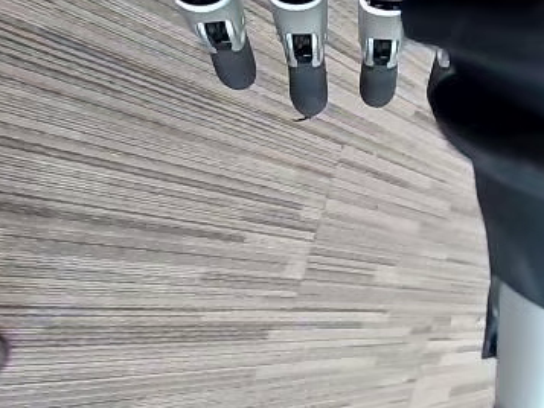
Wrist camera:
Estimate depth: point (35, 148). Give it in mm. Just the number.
540
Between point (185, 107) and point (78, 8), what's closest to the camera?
point (78, 8)
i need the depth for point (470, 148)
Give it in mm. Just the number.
71
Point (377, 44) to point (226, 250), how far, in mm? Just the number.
556
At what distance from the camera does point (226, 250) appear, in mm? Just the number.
711
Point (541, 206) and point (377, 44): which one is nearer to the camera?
point (541, 206)
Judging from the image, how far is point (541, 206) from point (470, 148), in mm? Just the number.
14
